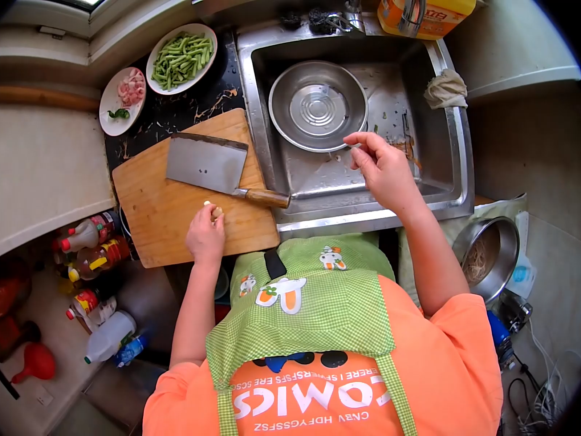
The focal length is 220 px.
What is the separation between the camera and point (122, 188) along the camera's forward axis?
495 millimetres

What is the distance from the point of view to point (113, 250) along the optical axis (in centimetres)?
49.4

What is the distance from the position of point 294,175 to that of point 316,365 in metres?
0.571

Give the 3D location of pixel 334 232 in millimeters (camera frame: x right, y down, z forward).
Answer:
(101, 33, 505)

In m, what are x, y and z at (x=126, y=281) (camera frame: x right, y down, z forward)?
(-0.607, 0.231, 0.644)

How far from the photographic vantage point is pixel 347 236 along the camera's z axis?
460mm

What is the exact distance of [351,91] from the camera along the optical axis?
0.572 metres

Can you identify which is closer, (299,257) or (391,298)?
(391,298)

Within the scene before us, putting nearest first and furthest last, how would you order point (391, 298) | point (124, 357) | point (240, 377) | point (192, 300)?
point (240, 377)
point (391, 298)
point (192, 300)
point (124, 357)

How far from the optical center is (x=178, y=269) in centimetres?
64.3

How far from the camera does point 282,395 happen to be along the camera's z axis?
16.2 centimetres

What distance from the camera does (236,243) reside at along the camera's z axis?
0.498 metres

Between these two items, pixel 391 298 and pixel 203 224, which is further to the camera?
pixel 203 224

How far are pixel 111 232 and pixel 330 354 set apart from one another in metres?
0.646

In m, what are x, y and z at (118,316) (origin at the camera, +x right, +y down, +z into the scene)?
(-0.658, 0.378, 0.613)

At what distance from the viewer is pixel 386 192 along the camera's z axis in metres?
0.250

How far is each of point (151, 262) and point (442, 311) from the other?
2.273 ft

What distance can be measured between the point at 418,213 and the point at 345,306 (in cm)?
14.2

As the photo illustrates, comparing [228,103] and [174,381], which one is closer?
[174,381]

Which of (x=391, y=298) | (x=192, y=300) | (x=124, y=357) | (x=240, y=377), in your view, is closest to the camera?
(x=240, y=377)

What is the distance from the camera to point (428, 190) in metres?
0.595

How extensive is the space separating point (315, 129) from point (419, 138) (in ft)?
1.145

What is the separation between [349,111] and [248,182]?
40.3cm
